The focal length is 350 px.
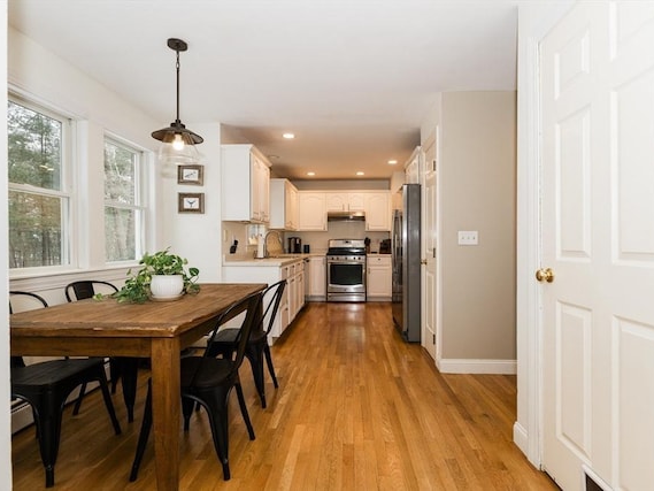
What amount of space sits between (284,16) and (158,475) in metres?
2.37

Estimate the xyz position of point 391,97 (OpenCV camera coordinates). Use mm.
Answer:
(575, -1318, 3132)

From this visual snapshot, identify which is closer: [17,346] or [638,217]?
[638,217]

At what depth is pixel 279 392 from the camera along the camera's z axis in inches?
103

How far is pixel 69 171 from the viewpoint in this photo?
108 inches

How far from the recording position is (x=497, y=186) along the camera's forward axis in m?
2.99

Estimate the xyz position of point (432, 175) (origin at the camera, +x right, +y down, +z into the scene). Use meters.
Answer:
(1.01, -0.66, 3.33)

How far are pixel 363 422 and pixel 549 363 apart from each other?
3.61ft

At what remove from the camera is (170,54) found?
2.48 m

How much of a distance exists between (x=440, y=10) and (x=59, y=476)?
10.1ft

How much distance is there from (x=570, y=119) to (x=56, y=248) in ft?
10.7

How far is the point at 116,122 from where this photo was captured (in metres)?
3.15

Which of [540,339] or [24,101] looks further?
[24,101]

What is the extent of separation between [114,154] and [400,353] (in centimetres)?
333

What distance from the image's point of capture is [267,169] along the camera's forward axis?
4763mm

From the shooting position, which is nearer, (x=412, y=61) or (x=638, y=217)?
(x=638, y=217)

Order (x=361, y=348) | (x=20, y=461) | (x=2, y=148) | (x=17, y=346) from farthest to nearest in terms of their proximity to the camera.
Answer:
(x=361, y=348), (x=20, y=461), (x=17, y=346), (x=2, y=148)

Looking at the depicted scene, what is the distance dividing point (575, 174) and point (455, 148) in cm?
170

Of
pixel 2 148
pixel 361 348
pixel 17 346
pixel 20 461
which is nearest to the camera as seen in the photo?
pixel 2 148

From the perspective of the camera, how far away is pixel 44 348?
1509mm

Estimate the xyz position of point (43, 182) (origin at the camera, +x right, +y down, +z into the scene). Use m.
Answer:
(-2.00, -0.44, 2.55)

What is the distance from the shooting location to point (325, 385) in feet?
8.90

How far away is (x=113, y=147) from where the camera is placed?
3.33 meters
